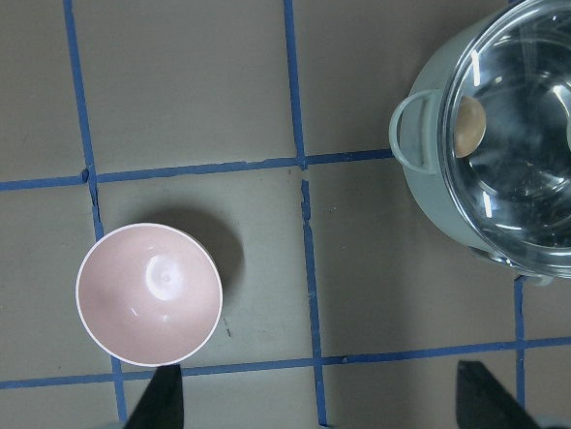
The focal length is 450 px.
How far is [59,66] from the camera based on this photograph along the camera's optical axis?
0.493 metres

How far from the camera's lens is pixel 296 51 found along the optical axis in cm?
49.3

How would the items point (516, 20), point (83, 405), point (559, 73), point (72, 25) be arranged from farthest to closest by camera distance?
1. point (83, 405)
2. point (72, 25)
3. point (559, 73)
4. point (516, 20)

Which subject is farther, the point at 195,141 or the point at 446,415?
the point at 446,415

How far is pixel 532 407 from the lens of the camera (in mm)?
545

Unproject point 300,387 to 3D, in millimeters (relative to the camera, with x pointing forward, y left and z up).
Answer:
(540, -18, -208)

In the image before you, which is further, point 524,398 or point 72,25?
point 524,398

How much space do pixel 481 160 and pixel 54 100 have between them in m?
0.469

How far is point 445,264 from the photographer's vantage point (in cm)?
52.2

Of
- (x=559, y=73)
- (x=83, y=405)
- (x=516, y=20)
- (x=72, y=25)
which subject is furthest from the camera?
(x=83, y=405)

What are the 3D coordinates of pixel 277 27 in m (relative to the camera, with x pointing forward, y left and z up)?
(0.490, 0.009, 0.204)

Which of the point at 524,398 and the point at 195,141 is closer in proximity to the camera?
the point at 195,141

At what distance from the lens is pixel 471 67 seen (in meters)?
0.369

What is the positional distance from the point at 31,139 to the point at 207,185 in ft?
0.670

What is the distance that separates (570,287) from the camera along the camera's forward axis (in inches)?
20.75

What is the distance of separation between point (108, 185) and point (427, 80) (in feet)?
1.176

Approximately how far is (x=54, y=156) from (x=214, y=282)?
9.14 inches

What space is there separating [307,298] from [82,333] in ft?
0.885

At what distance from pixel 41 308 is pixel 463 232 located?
0.475m

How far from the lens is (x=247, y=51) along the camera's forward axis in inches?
19.39

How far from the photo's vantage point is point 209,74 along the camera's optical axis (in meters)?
0.495

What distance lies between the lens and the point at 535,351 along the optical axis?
0.536m

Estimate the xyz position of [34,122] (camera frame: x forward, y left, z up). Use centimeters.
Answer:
(50.0, 28.2, 10.3)
